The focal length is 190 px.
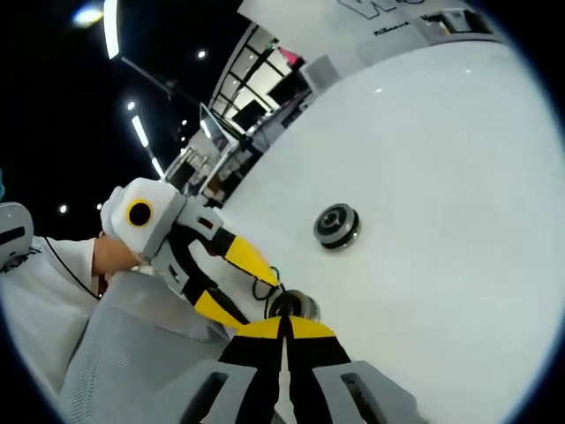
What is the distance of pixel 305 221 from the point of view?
0.744ft

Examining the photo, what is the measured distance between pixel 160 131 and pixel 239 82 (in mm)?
2044

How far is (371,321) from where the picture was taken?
4.01 inches

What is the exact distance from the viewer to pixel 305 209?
9.58 inches

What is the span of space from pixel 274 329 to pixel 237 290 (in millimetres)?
173

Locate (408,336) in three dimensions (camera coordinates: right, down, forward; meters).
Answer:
(0.073, 0.066, 0.077)

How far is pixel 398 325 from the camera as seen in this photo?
0.283 ft

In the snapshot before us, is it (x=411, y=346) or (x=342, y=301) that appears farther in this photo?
(x=342, y=301)

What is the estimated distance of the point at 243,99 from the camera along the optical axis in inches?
139.54

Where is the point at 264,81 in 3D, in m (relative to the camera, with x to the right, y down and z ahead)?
(-0.408, -2.828, 2.886)

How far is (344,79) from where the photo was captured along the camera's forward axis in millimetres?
780

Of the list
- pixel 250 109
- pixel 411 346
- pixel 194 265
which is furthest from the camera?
pixel 250 109

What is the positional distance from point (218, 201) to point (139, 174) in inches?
92.79

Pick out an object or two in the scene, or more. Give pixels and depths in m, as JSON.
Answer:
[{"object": "metal wheel", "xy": [293, 306], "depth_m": 0.131}]

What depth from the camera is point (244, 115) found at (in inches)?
93.18

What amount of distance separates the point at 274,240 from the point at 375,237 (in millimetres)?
141

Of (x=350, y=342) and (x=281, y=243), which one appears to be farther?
(x=281, y=243)

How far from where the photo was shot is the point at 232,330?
0.630 ft
